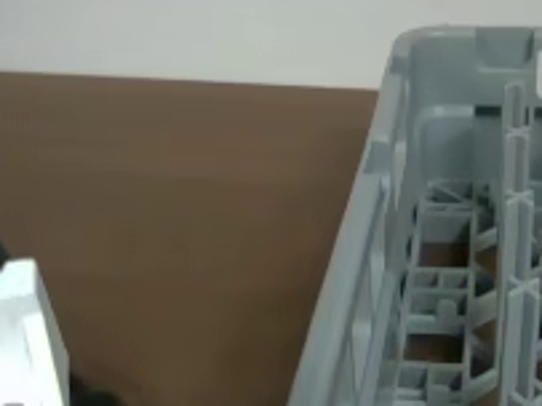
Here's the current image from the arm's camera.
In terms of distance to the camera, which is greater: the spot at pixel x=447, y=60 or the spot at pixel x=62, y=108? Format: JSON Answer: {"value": "spot at pixel x=62, y=108"}
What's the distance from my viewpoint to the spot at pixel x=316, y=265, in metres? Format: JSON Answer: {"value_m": 0.448}
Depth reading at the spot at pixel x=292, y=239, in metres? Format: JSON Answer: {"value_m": 0.474}
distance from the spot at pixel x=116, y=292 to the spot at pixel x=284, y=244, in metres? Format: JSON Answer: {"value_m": 0.090}
